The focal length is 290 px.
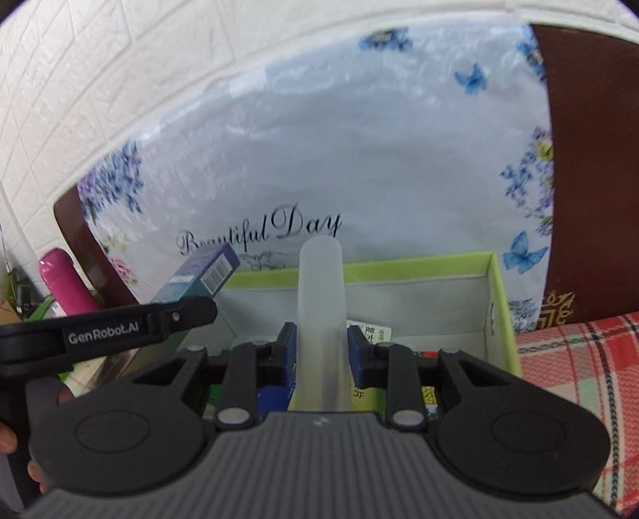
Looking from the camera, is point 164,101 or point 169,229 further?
point 169,229

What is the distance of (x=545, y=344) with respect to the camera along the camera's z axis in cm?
19.2

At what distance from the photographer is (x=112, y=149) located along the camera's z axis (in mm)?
242

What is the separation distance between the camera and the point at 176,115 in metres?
0.196

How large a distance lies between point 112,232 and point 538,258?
0.430 meters

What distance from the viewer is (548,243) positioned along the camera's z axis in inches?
6.73

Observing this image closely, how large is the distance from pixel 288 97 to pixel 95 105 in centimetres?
25.0

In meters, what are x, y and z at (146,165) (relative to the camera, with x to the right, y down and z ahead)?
(-0.158, -0.085, 0.228)

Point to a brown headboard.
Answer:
(591, 160)

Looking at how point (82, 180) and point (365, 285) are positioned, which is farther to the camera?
point (82, 180)

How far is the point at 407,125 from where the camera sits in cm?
16.0

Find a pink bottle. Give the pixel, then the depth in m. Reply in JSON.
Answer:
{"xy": [66, 284], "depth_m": 0.348}

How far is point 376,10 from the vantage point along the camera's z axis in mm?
138

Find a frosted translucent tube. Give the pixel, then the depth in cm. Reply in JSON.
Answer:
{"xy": [320, 304], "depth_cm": 14.0}

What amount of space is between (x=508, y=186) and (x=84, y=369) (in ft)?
2.007

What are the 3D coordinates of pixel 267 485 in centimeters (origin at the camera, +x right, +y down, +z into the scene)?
(-0.9, 3.7, 3.8)

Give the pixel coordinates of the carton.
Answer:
(204,276)

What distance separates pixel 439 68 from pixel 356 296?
17.9cm

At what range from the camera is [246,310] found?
0.964 feet

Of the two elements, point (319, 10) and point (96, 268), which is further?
point (96, 268)

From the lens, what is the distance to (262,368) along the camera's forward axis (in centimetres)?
8.9
